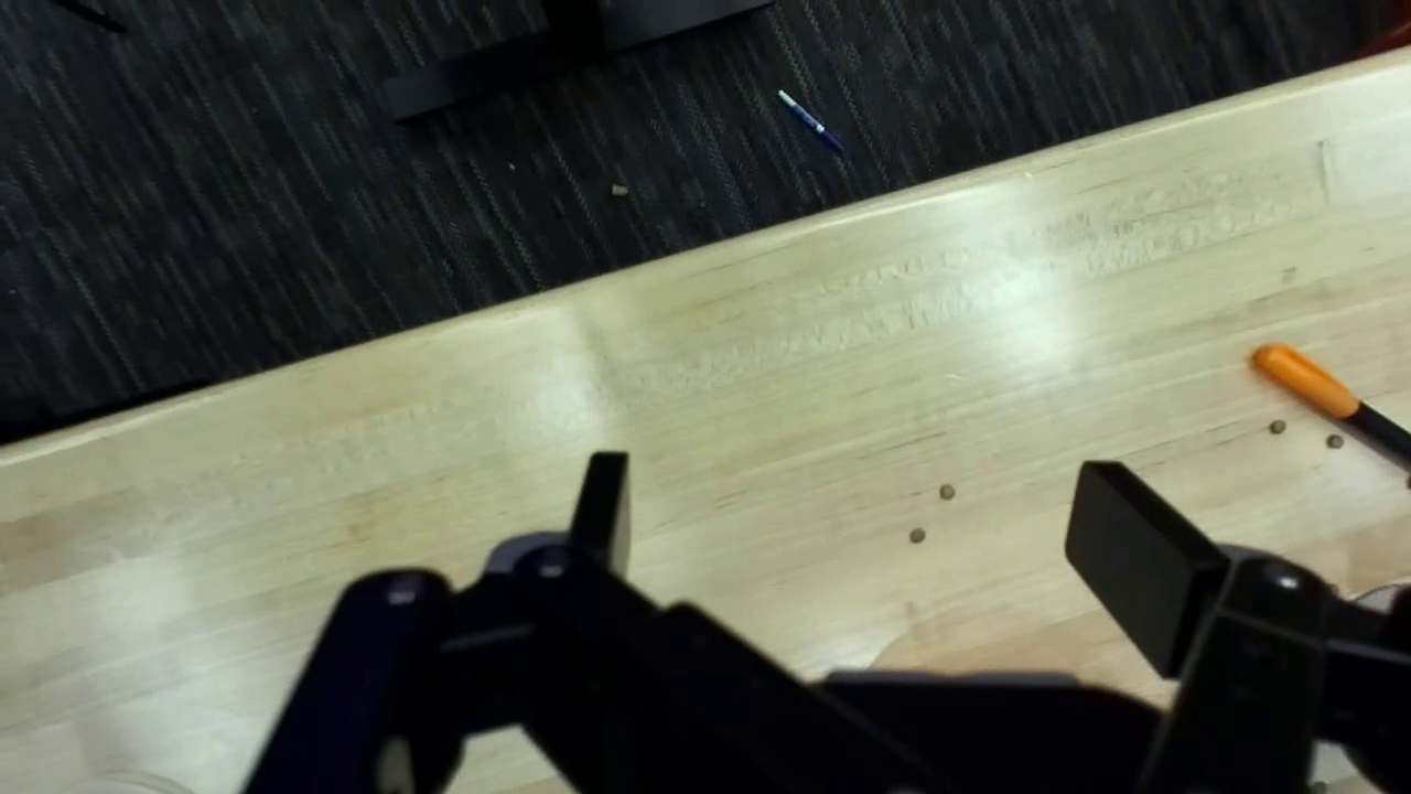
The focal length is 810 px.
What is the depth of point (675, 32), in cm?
118.5
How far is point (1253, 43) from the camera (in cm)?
131.1
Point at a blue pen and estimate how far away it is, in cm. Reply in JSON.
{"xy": [806, 117], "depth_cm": 125.8}
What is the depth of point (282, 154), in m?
1.211
